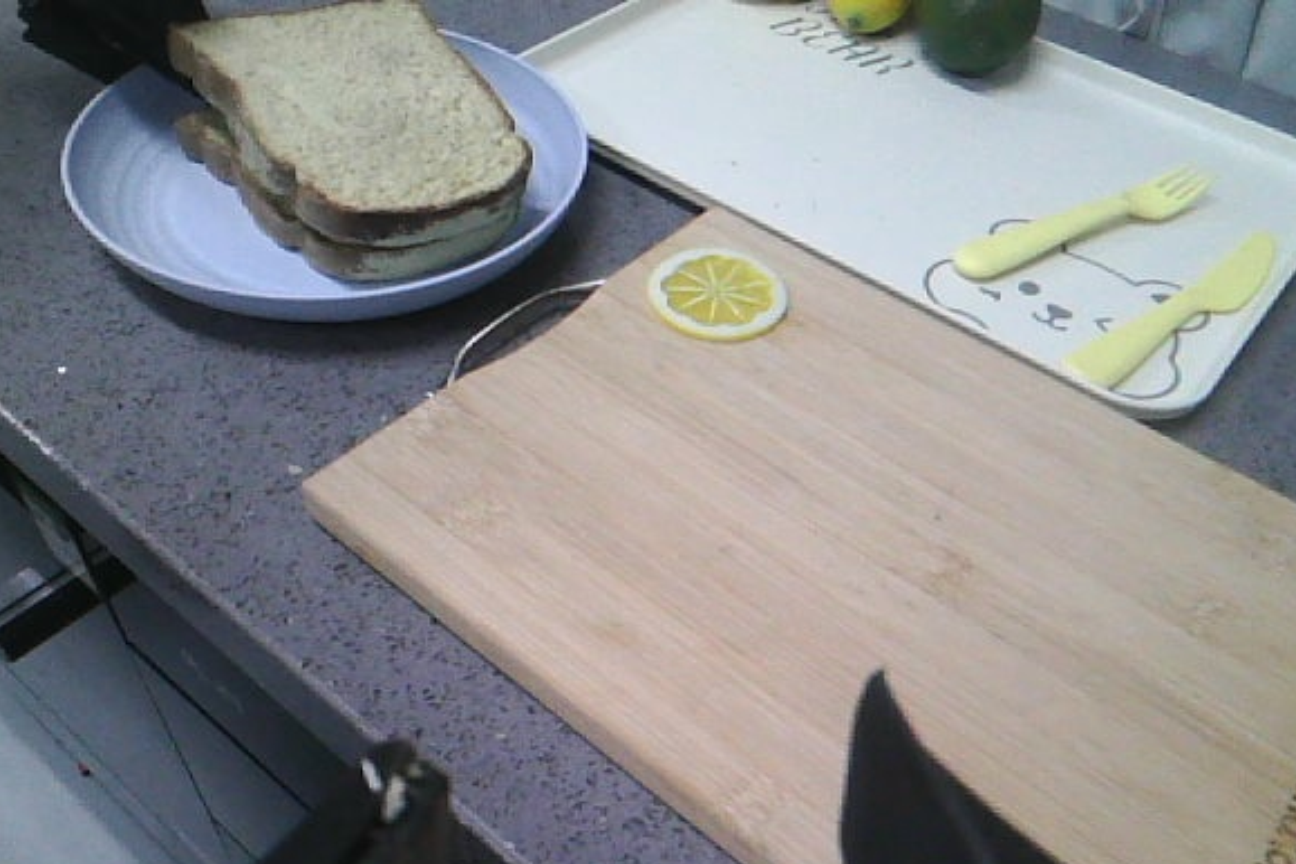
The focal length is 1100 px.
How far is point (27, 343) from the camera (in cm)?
43.7
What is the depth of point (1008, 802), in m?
0.314
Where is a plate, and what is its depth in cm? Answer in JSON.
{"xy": [155, 207], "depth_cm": 49.4}
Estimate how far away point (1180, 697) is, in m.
0.341
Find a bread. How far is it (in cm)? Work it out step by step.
Pixel: (363, 135)
Endpoints: (231, 158), (510, 119)
Apparent size = √((510 − 231)² + (158 − 119)²) = 282 px
Real size ≈ 11.8 cm
Depth = focal length × real size / apparent size = 1100 × 11.8 / 282 = 46.0 cm
